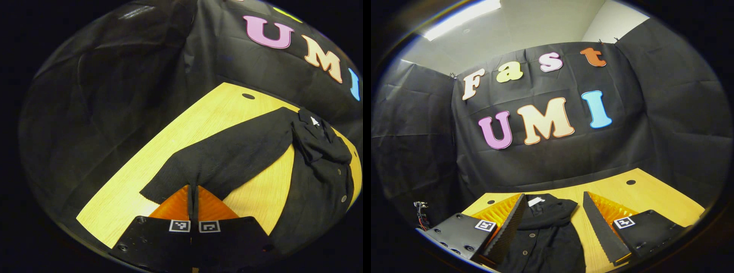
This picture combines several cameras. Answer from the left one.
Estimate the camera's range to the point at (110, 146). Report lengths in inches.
I'd estimate 12.9 in.
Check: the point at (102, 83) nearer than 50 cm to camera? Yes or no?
Yes
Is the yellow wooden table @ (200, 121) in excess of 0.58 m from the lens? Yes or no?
No
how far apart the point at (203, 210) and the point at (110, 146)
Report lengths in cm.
34.5 cm
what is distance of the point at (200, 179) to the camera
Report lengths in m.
Depth: 0.145 m.
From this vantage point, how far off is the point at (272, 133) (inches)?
It's about 8.1 in away.
